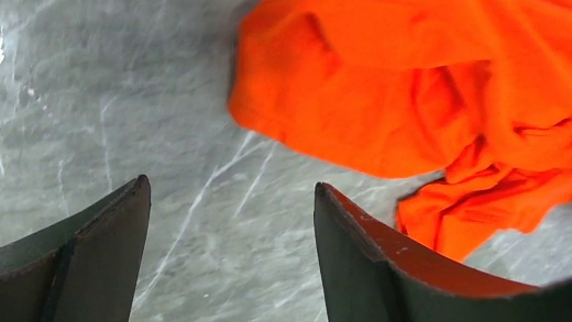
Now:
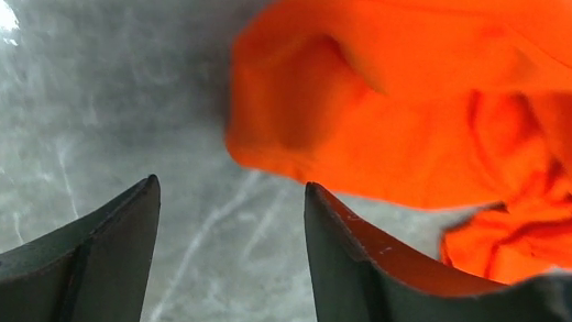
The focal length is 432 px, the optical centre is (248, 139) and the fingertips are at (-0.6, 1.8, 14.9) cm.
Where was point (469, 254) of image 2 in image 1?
[419, 222]
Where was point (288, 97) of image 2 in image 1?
[278, 65]
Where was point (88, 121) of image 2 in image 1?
[126, 83]
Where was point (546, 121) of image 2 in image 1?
[467, 96]
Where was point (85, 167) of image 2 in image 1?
[119, 123]
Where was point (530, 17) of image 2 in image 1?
[445, 7]
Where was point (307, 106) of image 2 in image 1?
[291, 73]
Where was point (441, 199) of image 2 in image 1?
[394, 168]
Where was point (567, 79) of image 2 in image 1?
[476, 56]
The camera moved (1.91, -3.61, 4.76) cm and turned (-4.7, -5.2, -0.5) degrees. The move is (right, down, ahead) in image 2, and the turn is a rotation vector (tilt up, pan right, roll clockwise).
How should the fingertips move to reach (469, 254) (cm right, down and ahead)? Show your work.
In image 1: (419, 222)
Lens distortion: small
Corrected for the turn = (419, 222) rotated by (4.7, 5.2, 0.5) degrees = (463, 190)
Parallax in y = 190 - 254 = -64 px
Pixels from centre = 190 - 139 = 51 px
Depth = (focal length * move down - pixels from centre * move ahead) / parallax = (432 * (-3.61) - 51 * 4.76) / (-64) = (-1559.52 - 242.76) / (-64) = -1802.28 / (-64) = 28.2 cm
Right of the camera ~ 14.6 cm
Down from the camera ~ 7.6 cm
Offset = (right, down, depth) - fingertips = (14.6, 7.6, 28.2) - (-0.6, 1.8, 14.9) = (15.2, 5.8, 13.3) cm
Is that point where the fingertips would close? no
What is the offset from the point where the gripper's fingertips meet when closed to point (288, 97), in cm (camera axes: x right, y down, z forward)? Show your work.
In image 1: (278, 65)
Lens distortion: small
Corrected for the turn = (278, 65) rotated by (4.7, 5.2, 0.5) degrees = (319, 27)
Parallax in y = 27 - 97 = -70 px
Pixels from centre = 27 - 139 = -112 px
Depth = (focal length * move down - pixels from centre * move ahead) / parallax = (432 * (-3.61) - (-112) * 4.76) / (-70) = (-1559.52 - (-533.12)) / (-70) = -1026.4 / (-70) = 14.7 cm
Right of the camera = (x - centre x) * depth / focal length = (288 - 248) * 14.7 / 432 = 1.4 cm
Down from the camera = (y - centre y) * depth / focal length = (97 - 139) * 14.7 / 432 = -1.4 cm
Offset = (right, down, depth) - fingertips = (1.4, -1.4, 14.7) - (-0.6, 1.8, 14.9) = (2.0, -3.2, -0.2) cm
Is that point where the fingertips would close? no
